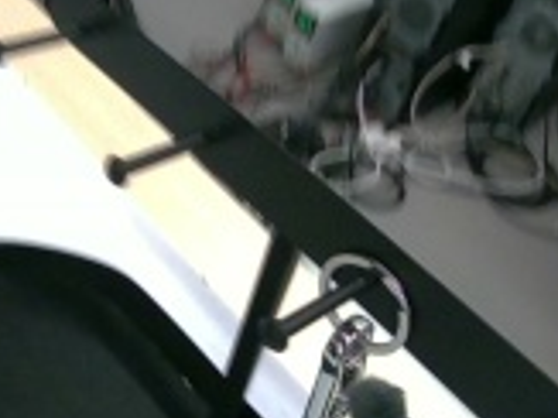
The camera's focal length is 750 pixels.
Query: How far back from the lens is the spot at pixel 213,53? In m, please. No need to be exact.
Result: 1.78 m
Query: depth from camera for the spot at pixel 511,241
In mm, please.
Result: 1553 mm
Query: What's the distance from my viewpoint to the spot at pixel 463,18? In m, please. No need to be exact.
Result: 1.54 m
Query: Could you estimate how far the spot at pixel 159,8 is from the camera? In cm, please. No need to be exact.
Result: 186 cm
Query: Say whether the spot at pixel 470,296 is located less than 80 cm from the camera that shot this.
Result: no
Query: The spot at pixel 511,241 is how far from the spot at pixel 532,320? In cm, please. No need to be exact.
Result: 19 cm
